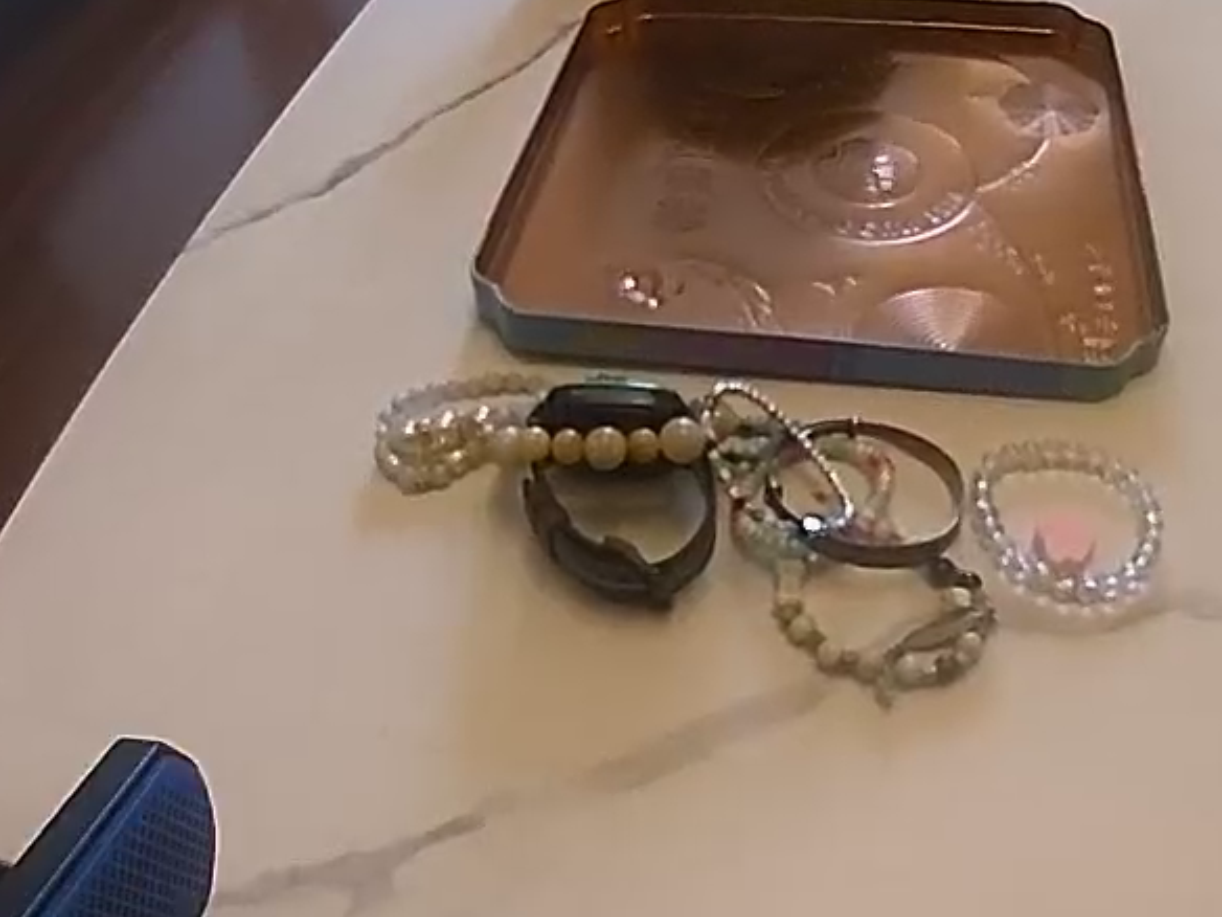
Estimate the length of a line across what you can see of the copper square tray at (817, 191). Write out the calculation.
Actual size ≈ 26.8 cm
Opposite edges: (511, 163), (1151, 209)
Size in pixels = √((1151 - 511)² + (209 - 163)²) = 642 px
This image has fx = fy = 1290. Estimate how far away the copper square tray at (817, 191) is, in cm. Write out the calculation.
Distance from the camera = focal length · actual size / size in pixels = 1290 · 26.8 / 642 = 53.9 cm
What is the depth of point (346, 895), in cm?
31.4
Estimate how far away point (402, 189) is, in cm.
53.6
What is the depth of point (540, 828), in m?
0.330
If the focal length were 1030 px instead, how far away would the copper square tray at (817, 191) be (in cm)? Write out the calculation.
Distance from the camera = focal length · actual size / size in pixels = 1030 · 26.8 / 642 = 43.0 cm
